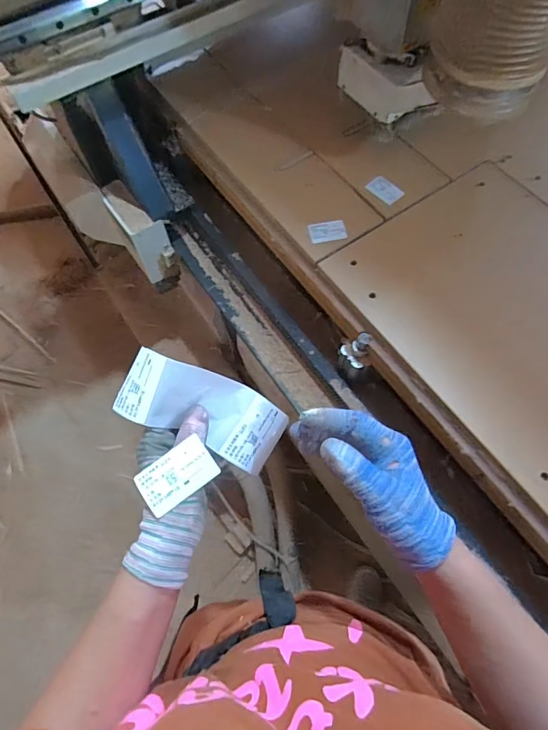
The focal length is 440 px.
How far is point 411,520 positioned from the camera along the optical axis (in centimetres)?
30.9

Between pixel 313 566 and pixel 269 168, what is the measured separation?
3.475ft

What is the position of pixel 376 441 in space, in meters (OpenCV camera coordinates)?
(0.079, 0.058, 0.335)

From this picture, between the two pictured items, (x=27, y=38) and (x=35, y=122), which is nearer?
(x=27, y=38)

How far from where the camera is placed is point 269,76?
1015 mm

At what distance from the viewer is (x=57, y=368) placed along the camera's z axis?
1.531 meters

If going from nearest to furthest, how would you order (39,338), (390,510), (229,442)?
(390,510), (229,442), (39,338)

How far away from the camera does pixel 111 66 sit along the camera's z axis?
757 millimetres

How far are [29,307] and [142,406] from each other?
150.6 centimetres

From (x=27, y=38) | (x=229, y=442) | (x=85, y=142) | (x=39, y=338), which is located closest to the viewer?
(x=229, y=442)

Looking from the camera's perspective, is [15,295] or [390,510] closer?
[390,510]

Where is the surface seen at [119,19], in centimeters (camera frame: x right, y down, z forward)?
(-25.4, -56.7, 71.5)

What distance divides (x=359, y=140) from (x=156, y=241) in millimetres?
446

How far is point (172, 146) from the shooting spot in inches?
36.89

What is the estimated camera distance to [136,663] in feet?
1.067

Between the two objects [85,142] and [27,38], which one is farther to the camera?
[85,142]

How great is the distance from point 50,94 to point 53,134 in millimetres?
310

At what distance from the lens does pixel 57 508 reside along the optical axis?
52.87 inches

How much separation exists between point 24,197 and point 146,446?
6.888 feet

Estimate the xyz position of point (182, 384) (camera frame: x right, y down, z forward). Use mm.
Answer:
(-78, 17, 373)

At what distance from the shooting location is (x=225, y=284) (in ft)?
2.952

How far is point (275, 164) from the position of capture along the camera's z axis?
789mm

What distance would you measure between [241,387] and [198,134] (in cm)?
65.8
